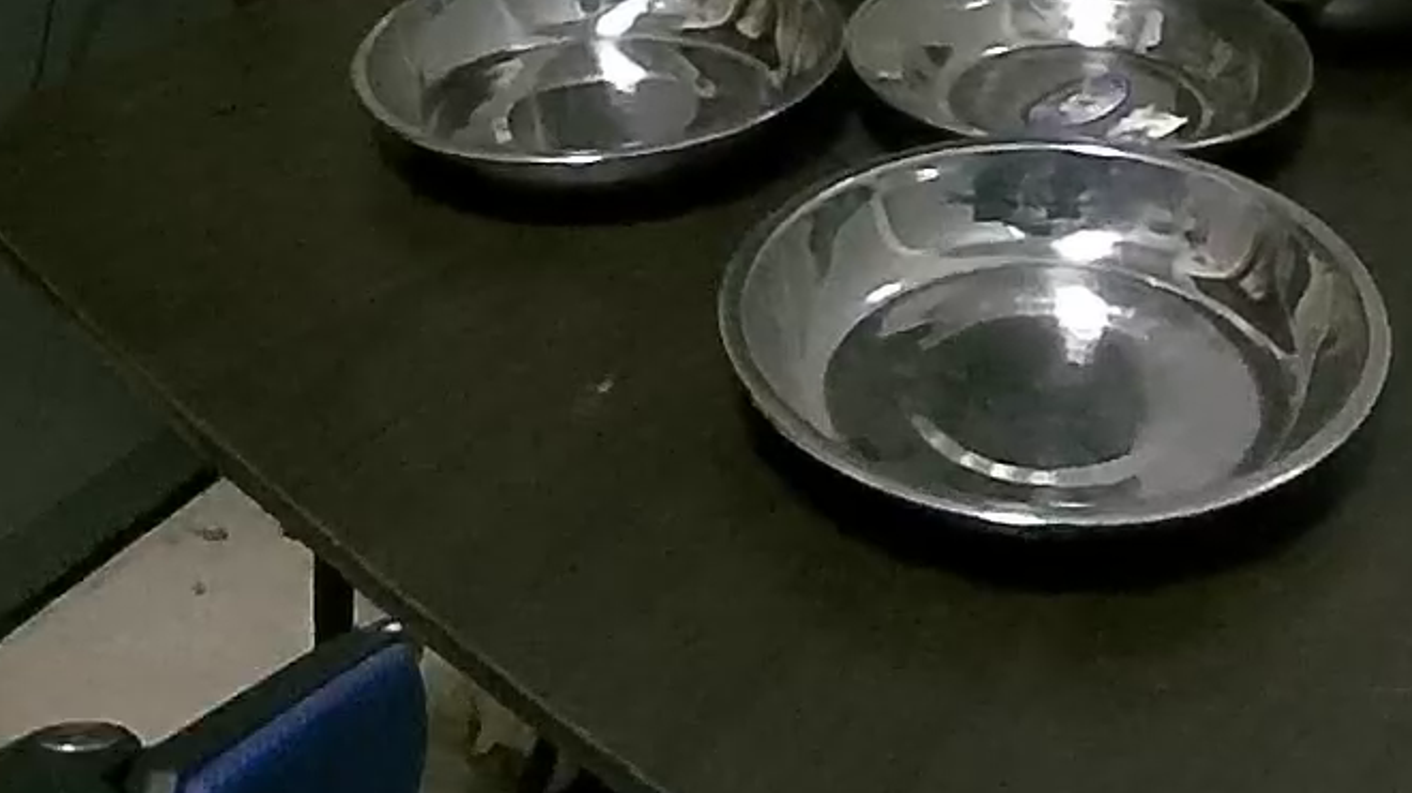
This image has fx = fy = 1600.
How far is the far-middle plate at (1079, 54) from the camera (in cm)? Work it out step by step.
True size ≈ 15.7 cm
Edge pixels: (848, 37), (1312, 63)
Size in pixels = √((1312 - 848)² + (63 - 37)²) = 465 px
Distance from the camera = focal length × true size / size in pixels = 1600 × 15.7 / 465 = 54.0 cm
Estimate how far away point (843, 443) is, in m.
0.346
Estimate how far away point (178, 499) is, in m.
1.421
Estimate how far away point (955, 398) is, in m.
0.361
